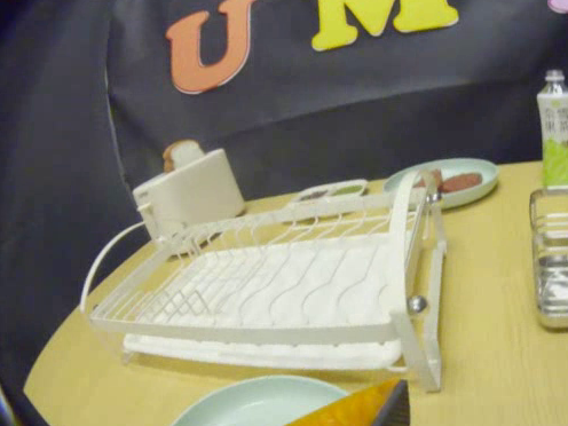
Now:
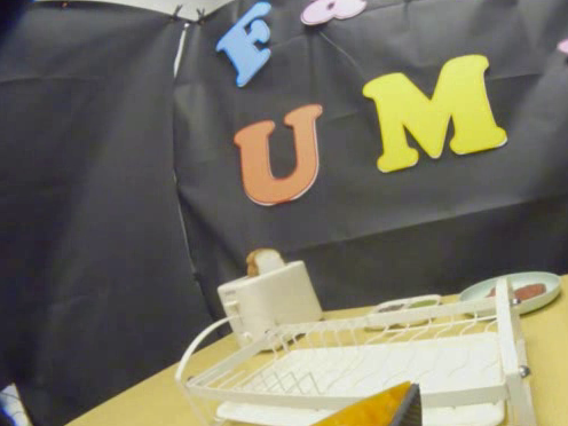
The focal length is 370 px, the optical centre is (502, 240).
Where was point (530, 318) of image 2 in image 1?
[457, 215]
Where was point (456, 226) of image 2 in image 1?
[390, 109]
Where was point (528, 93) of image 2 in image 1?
out of view
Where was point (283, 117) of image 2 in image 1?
[218, 5]
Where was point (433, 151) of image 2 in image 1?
[374, 29]
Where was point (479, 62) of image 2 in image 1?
out of view
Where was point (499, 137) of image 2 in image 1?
[450, 17]
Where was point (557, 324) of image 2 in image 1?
[486, 225]
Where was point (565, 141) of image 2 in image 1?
[523, 26]
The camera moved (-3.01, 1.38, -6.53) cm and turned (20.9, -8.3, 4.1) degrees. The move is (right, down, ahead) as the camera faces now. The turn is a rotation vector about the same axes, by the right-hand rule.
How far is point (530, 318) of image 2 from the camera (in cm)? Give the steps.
Same point in image 1: (457, 215)
Lens distortion: too large to triangulate
Depth by eye: about 58.1 cm
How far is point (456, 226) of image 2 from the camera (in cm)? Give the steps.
Same point in image 1: (390, 109)
Lens distortion: too large to triangulate
Depth by eye: about 90.8 cm
